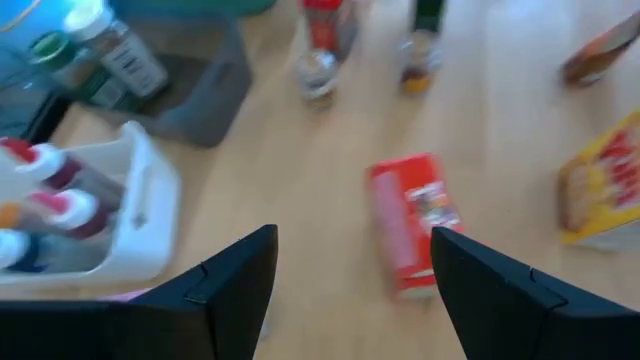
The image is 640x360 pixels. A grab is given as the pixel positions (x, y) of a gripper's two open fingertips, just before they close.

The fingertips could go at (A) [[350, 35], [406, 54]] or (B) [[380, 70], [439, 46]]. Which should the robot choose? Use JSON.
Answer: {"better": "B", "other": "finger_hits_object"}

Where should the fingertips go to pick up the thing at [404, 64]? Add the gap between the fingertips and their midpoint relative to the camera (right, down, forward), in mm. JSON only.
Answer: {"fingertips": [[388, 65], [446, 69]], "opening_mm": 59, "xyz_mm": [98, -120, 335]}

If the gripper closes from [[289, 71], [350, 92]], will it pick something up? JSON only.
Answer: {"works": true}

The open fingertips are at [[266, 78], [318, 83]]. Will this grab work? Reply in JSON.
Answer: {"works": false, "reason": "finger_hits_object"}

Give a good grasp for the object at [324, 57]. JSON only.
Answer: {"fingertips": [[291, 90], [346, 76]]}

